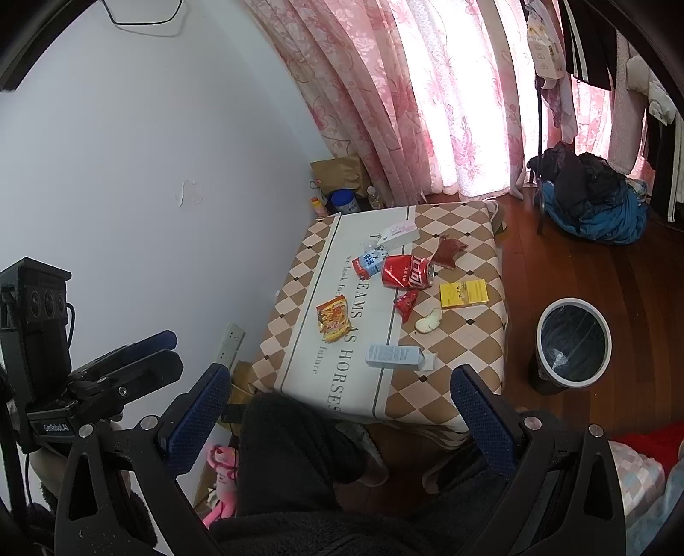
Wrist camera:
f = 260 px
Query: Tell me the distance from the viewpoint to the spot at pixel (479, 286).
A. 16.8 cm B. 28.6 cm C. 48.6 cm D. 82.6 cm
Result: C. 48.6 cm
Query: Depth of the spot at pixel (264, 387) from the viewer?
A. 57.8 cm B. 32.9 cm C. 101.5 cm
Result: A. 57.8 cm
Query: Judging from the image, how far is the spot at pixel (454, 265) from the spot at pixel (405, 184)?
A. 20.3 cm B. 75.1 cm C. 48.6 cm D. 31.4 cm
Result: B. 75.1 cm
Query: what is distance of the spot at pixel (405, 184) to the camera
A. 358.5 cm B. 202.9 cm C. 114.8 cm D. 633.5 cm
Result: C. 114.8 cm
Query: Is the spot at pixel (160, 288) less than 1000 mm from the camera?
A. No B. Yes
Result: B. Yes
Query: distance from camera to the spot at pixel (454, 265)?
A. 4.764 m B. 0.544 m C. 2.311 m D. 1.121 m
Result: B. 0.544 m
